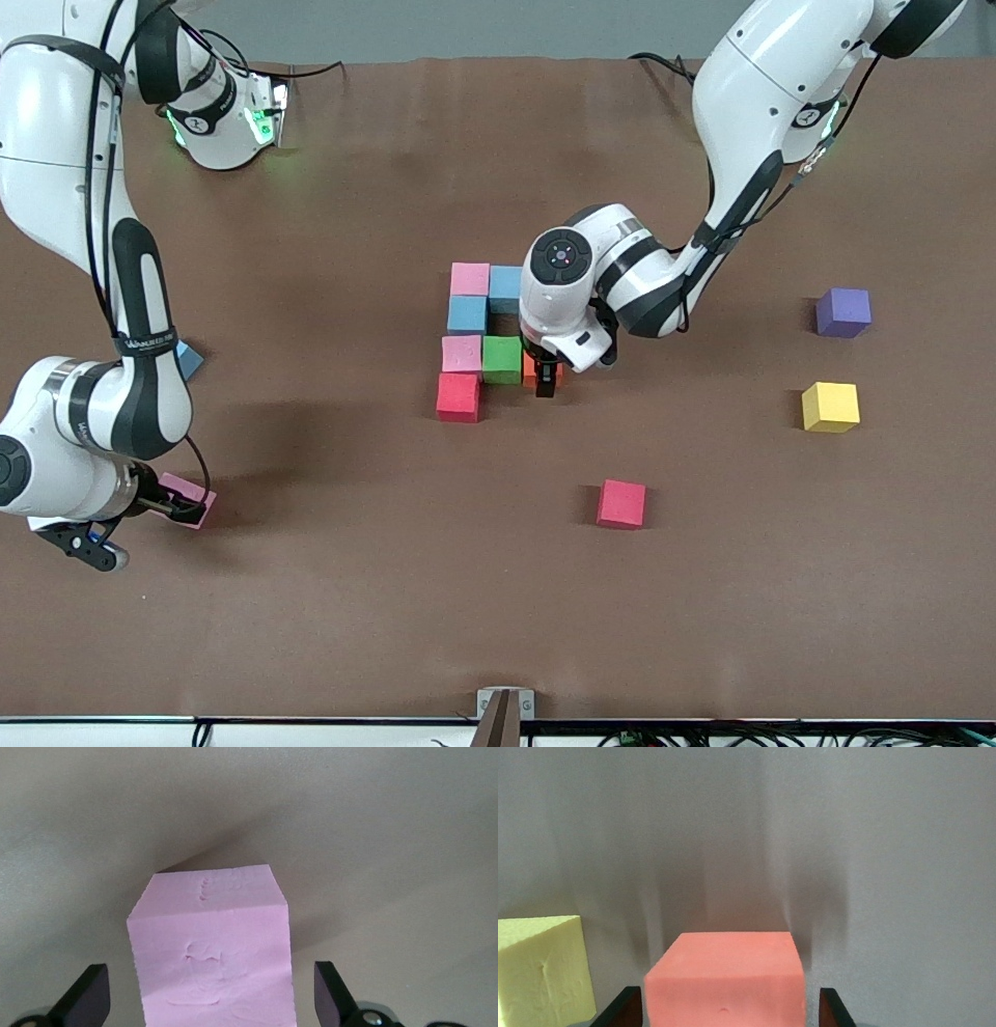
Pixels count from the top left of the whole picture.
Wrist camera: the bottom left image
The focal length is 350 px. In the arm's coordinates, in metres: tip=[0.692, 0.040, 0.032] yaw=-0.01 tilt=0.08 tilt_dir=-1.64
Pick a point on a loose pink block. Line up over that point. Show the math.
Loose pink block: at (212, 970)
Where the gripper would land: (211, 968)
Error right in the image ≈ 0.002 m
Error up in the image ≈ 0.013 m
Image right, in the arm's axes = (cos(yaw), sin(yaw)) = (cos(-0.01), sin(-0.01)) = (1.000, -0.010)
Image up, in the arm's axes = (-sin(yaw), cos(yaw)) = (0.010, 1.000)
Move = error right × image right + error up × image up = 0.002 × (1.000, -0.010) + 0.013 × (0.010, 1.000) = (0.002, 0.013) m
New position = tip + move = (0.692, 0.040) + (0.002, 0.013) = (0.694, 0.053) m
Length of the move = √(0.002² + 0.013²) = 0.013 m
Lined up before moving (within 0.02 m)? 0.013 < 0.02, so yes
